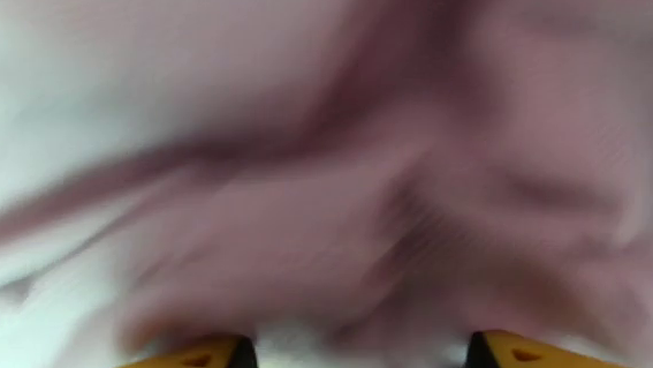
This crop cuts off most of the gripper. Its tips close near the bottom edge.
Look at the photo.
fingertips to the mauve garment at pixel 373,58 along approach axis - 2.2 centimetres
